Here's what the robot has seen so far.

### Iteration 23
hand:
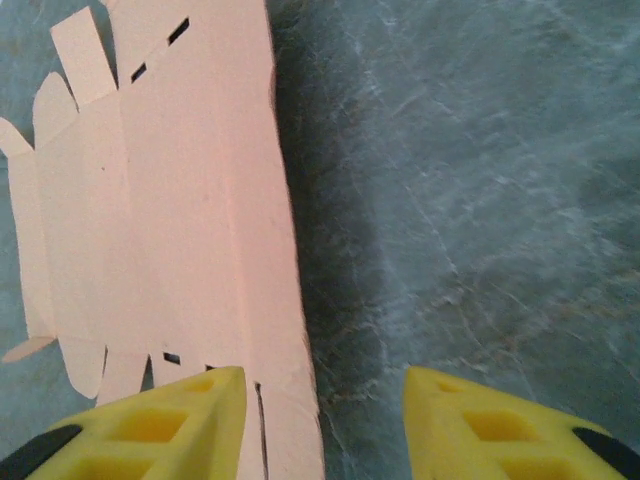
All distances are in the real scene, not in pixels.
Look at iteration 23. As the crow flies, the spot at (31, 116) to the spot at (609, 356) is 38.5 centimeters.
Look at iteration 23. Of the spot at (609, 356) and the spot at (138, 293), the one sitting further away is the spot at (138, 293).

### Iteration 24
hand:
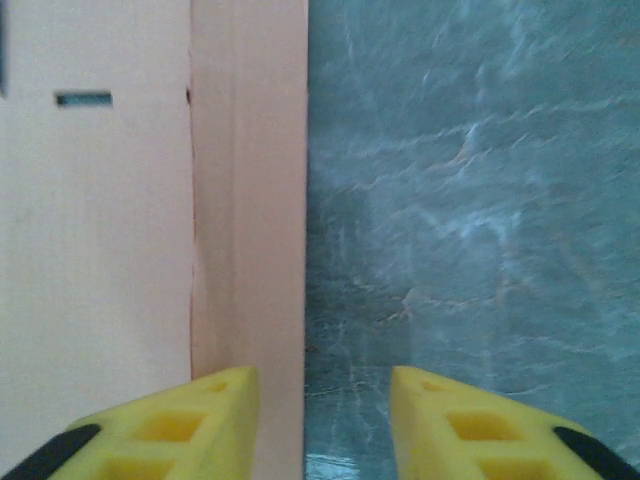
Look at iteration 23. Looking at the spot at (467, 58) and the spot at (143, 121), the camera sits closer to the spot at (467, 58).

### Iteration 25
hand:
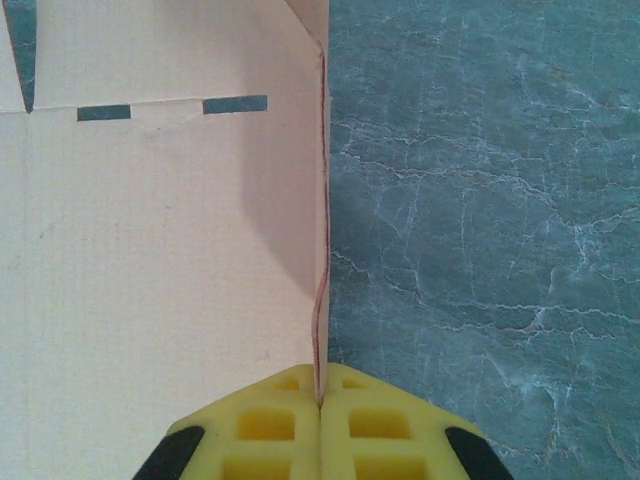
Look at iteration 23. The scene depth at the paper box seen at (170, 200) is 18.4 centimeters.
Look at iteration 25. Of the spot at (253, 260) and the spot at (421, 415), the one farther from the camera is the spot at (253, 260).

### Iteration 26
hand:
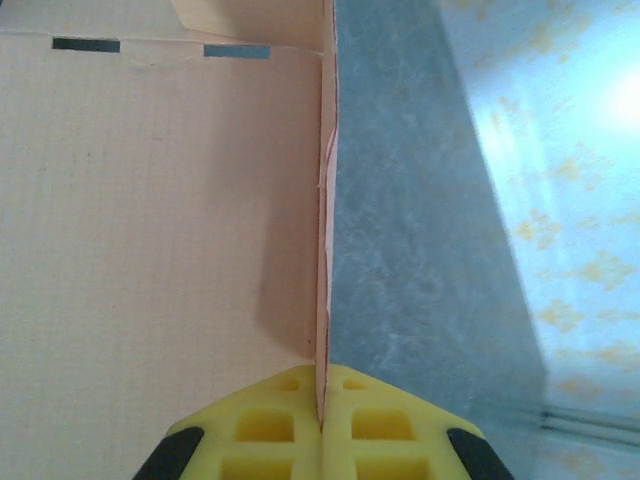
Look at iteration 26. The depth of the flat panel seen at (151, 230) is 13.0 centimeters.

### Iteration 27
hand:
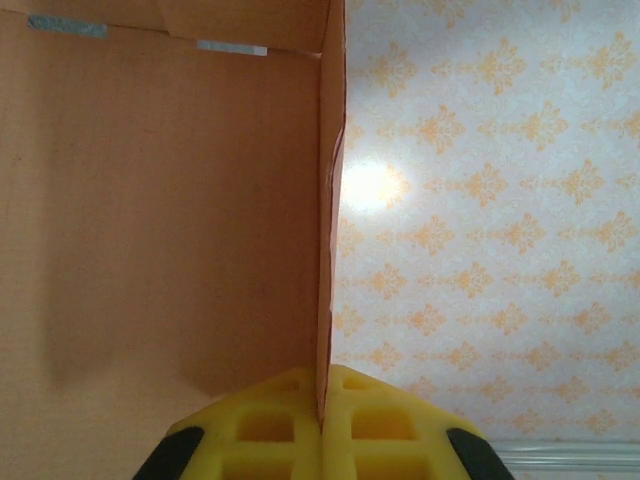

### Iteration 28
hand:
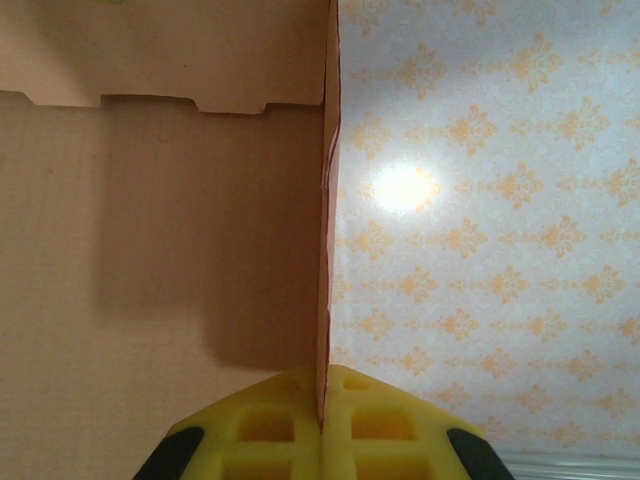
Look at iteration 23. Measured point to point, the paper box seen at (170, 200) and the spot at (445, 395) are 15.3 centimeters apart.
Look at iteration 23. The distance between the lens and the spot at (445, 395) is 7.5 centimeters.
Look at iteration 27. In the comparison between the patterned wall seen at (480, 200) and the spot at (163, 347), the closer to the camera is the spot at (163, 347).
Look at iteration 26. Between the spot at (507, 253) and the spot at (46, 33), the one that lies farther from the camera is the spot at (507, 253).
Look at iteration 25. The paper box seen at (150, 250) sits 12.0 centimeters from the camera.
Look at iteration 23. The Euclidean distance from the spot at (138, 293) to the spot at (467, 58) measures 19.4 centimeters.
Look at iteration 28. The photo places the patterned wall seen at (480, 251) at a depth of 52.5 centimeters.
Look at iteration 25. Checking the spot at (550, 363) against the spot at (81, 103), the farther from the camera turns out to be the spot at (550, 363).
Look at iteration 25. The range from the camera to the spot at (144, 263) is 12.0 centimeters.
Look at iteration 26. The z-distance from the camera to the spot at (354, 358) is 24.0 centimeters.
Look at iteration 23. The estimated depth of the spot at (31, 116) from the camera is 30.4 centimeters.
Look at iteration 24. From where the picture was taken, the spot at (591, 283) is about 12.9 centimeters away.
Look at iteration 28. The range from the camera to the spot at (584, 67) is 41.9 centimeters.
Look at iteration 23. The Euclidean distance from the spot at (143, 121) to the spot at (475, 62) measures 16.2 centimeters.
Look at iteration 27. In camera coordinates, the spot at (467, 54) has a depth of 43.8 centimeters.
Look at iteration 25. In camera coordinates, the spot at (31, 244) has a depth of 12.4 centimeters.
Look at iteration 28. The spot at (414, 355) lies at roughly 61.2 centimeters from the camera.
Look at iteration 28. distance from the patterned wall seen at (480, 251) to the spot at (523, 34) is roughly 26.1 centimeters
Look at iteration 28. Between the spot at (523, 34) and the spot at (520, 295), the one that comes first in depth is the spot at (523, 34).
